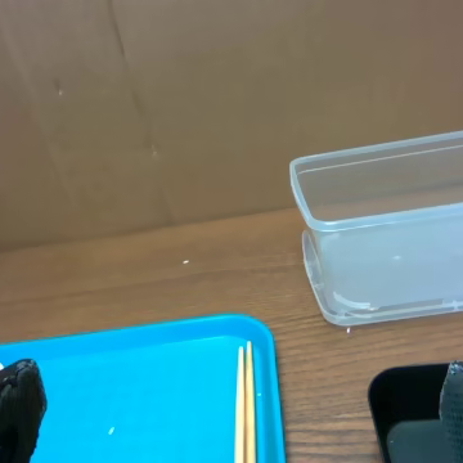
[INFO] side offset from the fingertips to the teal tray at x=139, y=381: Left by 8.8 centimetres
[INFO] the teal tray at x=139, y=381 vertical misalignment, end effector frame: Down by 19.4 centimetres
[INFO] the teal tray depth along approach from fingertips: 19.7 centimetres
